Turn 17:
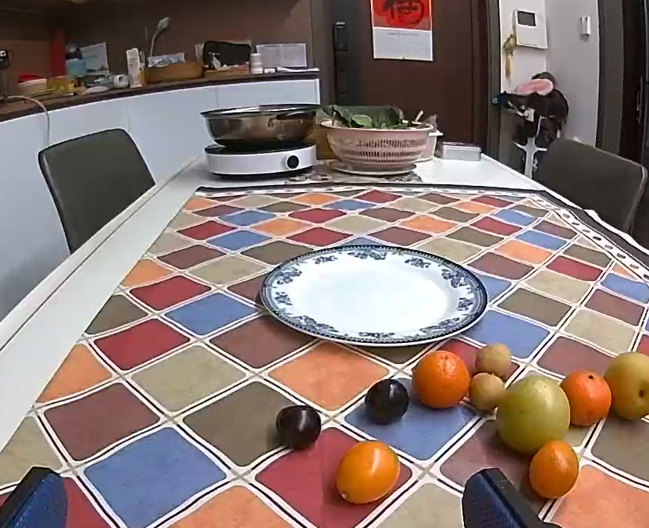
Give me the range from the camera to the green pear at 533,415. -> 10.0 inches.
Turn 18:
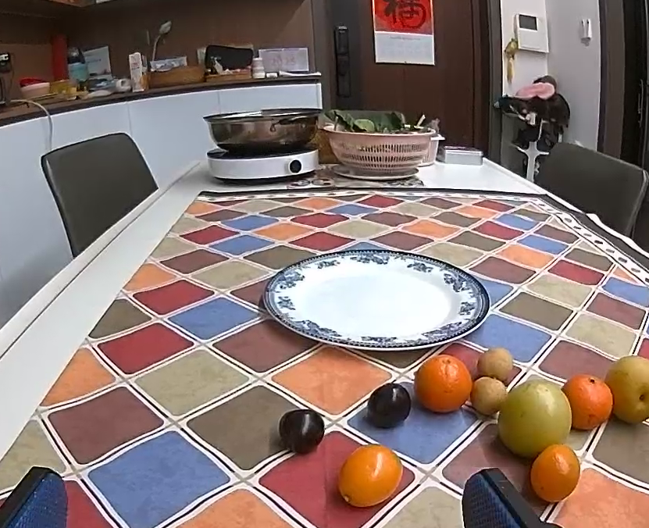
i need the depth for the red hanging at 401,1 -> 91.4 inches.
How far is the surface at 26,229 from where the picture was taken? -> 46.4 inches.
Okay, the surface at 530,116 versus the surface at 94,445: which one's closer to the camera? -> The surface at 94,445.
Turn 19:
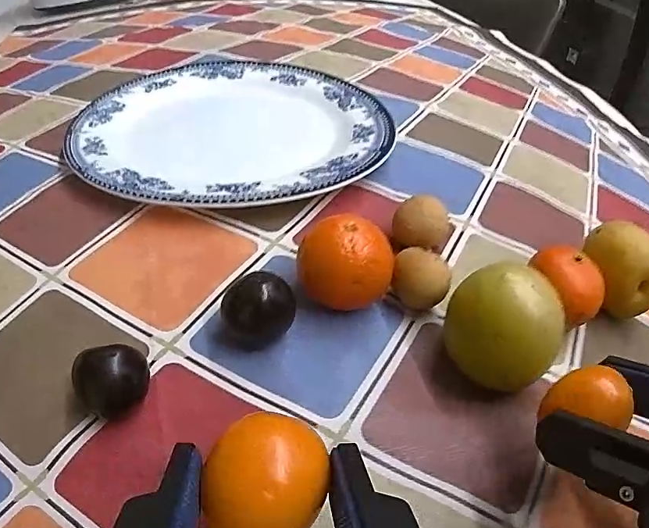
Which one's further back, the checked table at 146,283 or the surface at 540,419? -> The checked table at 146,283.
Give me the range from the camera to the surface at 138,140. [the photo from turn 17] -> 80.6 inches.
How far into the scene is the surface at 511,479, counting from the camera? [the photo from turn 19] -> 6.0 inches.
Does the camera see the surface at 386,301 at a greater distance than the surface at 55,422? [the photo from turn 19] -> Yes.
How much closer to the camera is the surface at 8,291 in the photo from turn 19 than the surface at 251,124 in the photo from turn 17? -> 30.4 inches.
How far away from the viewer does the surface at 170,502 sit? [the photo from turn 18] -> 9.1 inches.
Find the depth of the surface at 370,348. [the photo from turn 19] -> 7.4 inches.
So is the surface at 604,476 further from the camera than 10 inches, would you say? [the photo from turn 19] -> No.
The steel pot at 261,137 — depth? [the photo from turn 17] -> 38.5 inches.
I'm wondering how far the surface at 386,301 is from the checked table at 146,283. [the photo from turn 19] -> 4.2 inches.
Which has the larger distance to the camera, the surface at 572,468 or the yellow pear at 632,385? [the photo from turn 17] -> The yellow pear at 632,385.
